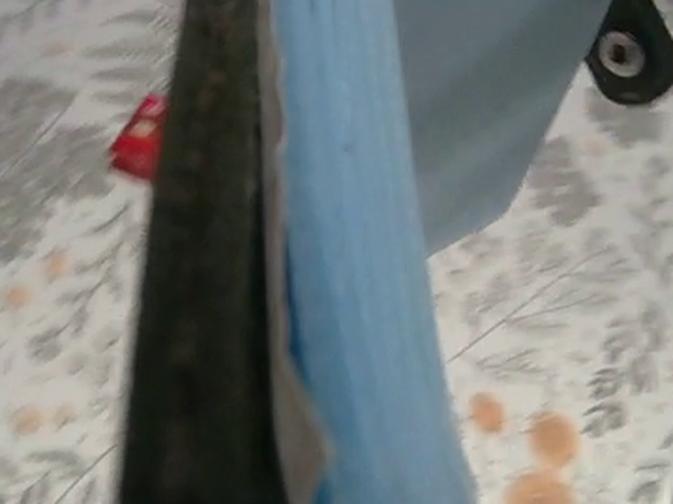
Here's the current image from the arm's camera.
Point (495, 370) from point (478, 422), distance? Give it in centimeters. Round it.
3 cm
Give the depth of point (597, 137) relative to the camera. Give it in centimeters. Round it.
59 cm
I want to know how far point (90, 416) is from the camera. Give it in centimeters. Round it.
41 cm
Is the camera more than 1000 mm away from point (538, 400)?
Nope
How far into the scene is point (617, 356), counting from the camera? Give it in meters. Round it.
0.50 m
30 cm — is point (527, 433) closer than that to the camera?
Nope
